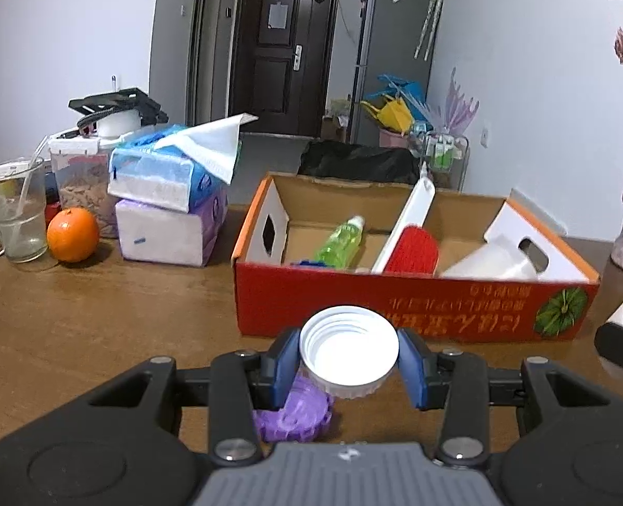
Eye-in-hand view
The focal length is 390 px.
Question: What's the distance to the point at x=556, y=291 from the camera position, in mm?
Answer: 288

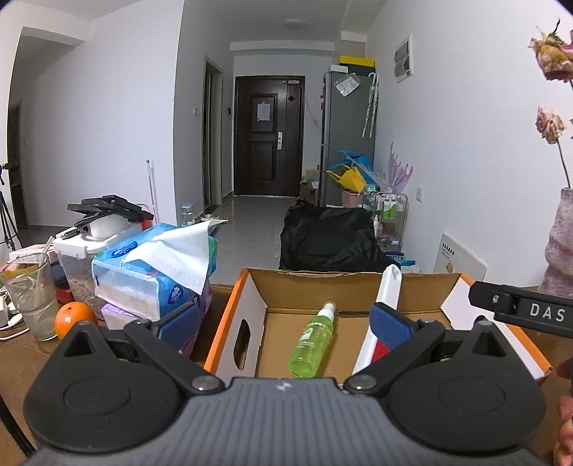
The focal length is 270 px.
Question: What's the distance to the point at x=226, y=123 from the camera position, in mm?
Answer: 3898

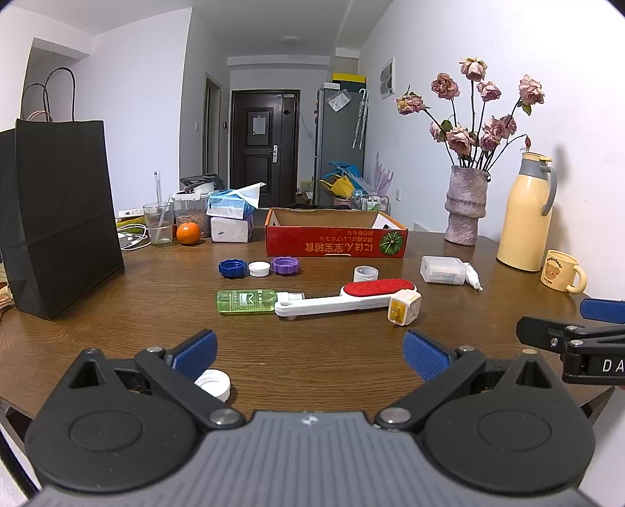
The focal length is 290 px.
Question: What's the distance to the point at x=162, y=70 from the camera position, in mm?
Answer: 2262

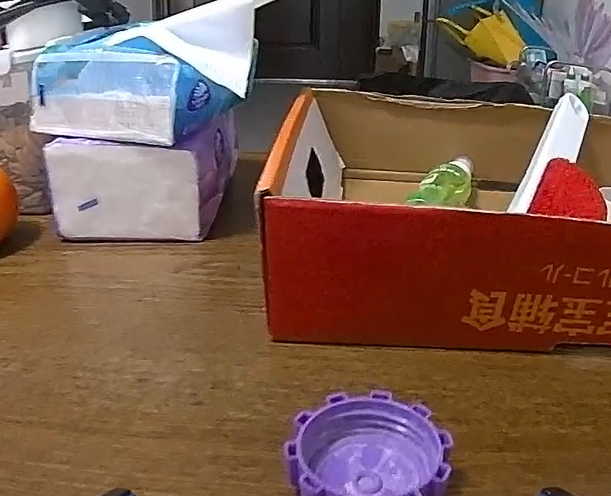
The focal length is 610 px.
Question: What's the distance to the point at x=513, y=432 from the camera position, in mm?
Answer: 221

